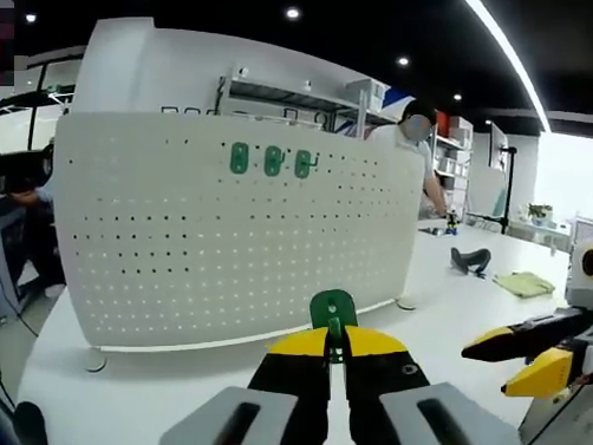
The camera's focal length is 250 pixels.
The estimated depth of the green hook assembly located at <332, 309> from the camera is 13.4 cm.
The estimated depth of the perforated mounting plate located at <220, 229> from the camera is 35.4 cm.
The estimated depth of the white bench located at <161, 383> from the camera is 27.8 cm.
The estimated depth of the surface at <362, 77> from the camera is 315.8 cm.
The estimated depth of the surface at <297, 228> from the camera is 41.0 cm.
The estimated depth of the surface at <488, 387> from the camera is 25.3 cm.
